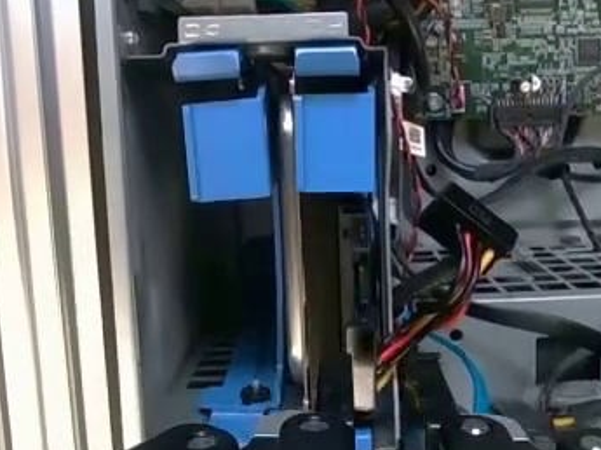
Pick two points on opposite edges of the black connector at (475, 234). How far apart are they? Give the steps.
Actual size ≈ 2.3 cm
Endpoints: (433, 201), (501, 255)
Size in the image = √((501 - 433)² + (255 - 201)²) = 87 px
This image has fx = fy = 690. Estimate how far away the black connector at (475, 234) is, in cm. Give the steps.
Depth = focal length × actual size / size in the image = 690 × 2.3 / 87 = 18.2 cm
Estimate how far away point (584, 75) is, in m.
0.316
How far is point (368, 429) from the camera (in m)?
0.188
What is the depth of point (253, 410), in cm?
21.1
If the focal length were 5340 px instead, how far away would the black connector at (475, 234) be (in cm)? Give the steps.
Depth = focal length × actual size / size in the image = 5340 × 2.3 / 87 = 141.2 cm
